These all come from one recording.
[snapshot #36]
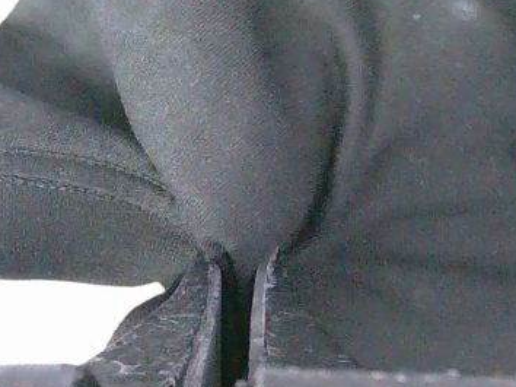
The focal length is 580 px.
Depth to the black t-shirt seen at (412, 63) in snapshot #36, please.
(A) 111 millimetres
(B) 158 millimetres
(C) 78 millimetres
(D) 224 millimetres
B
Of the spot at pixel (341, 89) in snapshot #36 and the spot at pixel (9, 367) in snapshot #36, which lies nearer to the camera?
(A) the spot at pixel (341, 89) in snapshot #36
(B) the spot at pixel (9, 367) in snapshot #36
B
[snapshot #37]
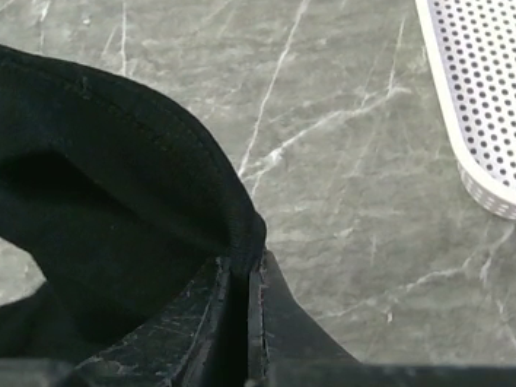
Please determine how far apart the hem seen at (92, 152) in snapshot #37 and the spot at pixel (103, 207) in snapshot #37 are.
16 millimetres
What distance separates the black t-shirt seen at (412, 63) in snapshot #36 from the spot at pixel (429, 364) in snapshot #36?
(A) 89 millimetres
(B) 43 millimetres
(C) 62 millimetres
A
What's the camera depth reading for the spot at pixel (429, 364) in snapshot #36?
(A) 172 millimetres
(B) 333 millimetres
A
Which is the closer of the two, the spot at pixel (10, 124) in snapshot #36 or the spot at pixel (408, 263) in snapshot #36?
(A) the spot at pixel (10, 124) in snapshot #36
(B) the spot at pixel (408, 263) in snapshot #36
A
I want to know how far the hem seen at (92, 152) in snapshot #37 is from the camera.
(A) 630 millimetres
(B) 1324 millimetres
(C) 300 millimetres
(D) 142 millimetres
D
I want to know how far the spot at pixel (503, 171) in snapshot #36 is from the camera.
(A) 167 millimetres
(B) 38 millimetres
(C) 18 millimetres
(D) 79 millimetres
A
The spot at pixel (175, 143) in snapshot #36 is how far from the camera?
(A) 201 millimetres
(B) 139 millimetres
B
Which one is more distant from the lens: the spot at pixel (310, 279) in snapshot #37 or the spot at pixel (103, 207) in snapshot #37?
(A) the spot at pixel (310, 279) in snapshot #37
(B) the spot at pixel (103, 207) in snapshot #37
A
